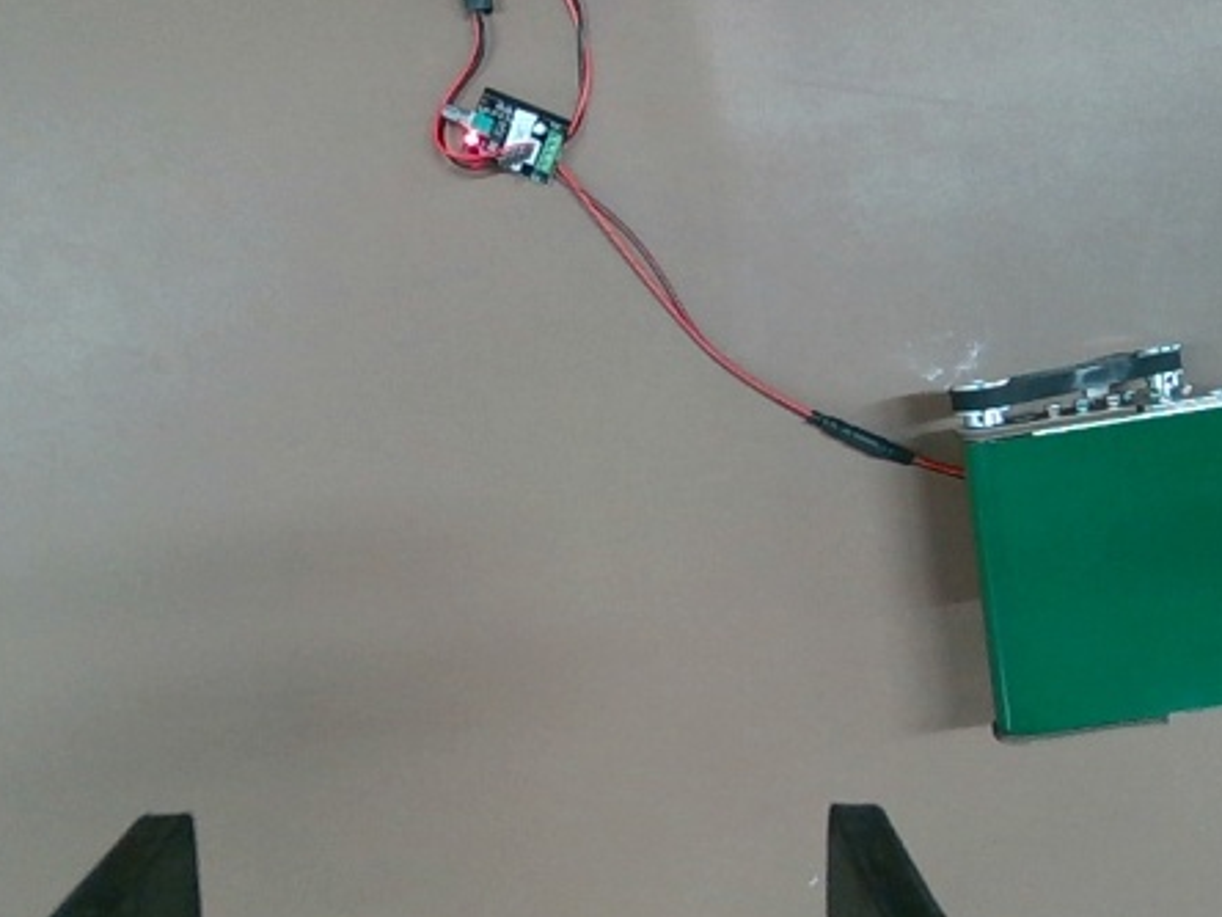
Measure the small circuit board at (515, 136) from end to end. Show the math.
Physical size: about 5.3 cm
Edges: (465, 116), (559, 154)
Apparent size = sqrt((559 - 465)^2 + (154 - 116)^2) = 101 px
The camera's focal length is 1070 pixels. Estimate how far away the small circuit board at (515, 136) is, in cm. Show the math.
Depth = focal length * physical size / apparent size = 1070 * 5.3 / 101 = 56.1 cm
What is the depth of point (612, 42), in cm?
55.5
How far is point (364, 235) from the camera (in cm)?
57.3
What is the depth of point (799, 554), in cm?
58.5
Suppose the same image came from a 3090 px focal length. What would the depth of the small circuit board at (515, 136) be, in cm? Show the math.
Depth = focal length * physical size / apparent size = 3090 * 5.3 / 101 = 162.1 cm
